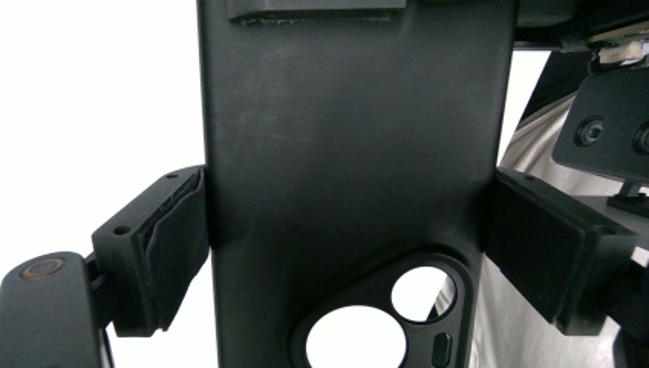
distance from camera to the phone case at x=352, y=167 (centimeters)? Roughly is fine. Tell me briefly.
In camera coordinates, the phone case at x=352, y=167 has a depth of 8 cm.
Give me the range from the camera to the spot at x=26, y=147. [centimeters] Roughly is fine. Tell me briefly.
The camera is separated from the spot at x=26, y=147 by 17 cm.
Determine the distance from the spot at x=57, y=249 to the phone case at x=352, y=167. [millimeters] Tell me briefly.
The Euclidean distance from the spot at x=57, y=249 to the phone case at x=352, y=167 measures 194 mm.
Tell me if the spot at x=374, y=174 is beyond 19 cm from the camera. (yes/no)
no
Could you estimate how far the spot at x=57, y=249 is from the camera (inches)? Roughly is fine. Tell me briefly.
The range from the camera to the spot at x=57, y=249 is 7 in.
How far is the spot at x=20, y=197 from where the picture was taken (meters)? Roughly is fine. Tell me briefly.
The z-distance from the camera to the spot at x=20, y=197 is 0.18 m.
